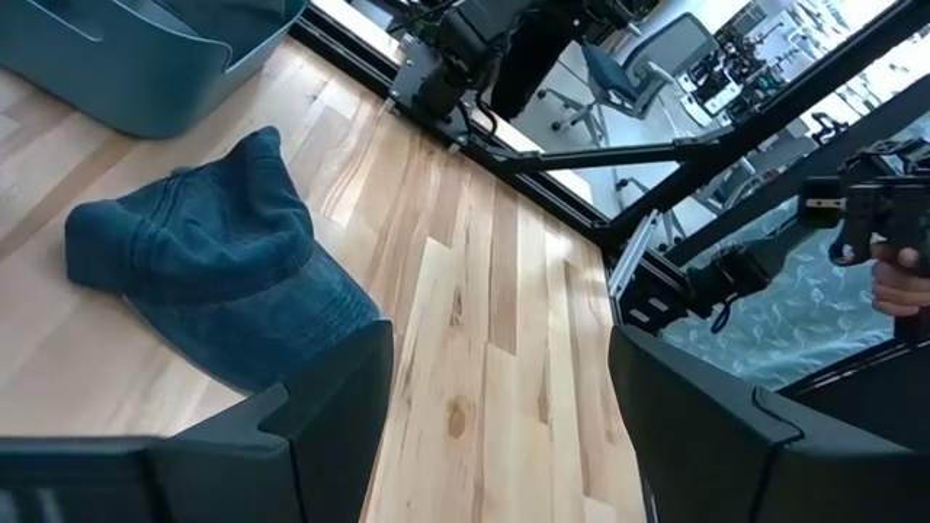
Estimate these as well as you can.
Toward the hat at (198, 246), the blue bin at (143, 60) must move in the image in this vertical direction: down.
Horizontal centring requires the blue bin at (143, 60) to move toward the right.
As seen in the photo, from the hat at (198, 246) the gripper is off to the right.
